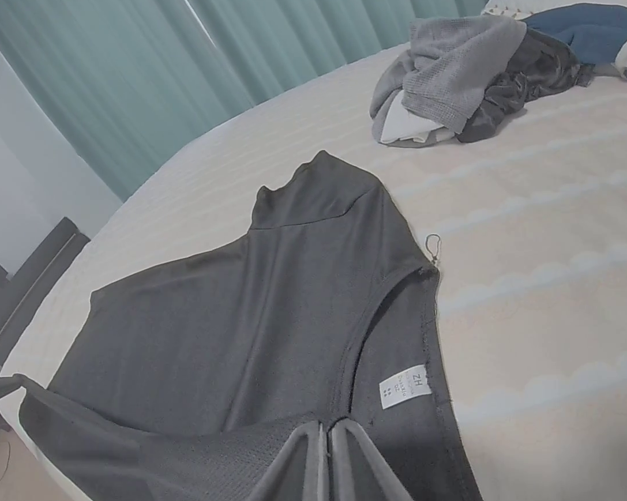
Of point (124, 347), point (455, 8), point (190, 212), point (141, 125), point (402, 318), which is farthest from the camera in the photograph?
point (141, 125)

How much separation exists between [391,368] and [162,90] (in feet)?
7.00

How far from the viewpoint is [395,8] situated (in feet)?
3.84

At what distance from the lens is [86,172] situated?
212.1 cm

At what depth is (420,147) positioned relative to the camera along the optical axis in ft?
1.18

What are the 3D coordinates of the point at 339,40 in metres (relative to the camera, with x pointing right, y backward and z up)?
(0.124, -1.326, 1.051)

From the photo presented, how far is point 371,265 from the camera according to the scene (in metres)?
0.24

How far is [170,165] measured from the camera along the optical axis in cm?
123.6

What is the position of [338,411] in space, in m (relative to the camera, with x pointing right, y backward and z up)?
(0.015, -0.171, -0.100)

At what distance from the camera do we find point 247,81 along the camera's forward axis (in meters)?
1.56

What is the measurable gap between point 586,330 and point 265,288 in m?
0.26

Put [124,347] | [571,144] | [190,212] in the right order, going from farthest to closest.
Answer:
[190,212], [124,347], [571,144]

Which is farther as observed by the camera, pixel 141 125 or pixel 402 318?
pixel 141 125

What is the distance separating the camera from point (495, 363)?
14.9cm

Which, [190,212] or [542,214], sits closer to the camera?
[542,214]

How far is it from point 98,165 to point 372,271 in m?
2.79

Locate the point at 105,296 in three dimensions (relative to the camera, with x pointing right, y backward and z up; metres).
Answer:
(-0.395, -0.495, -0.082)

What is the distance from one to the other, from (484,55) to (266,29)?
1451 millimetres

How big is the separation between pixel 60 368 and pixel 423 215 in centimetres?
60.7

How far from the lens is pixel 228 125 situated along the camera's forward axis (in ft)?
3.99

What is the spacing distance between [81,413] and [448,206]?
0.46 meters

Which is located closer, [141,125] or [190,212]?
[190,212]

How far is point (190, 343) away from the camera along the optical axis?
0.29m
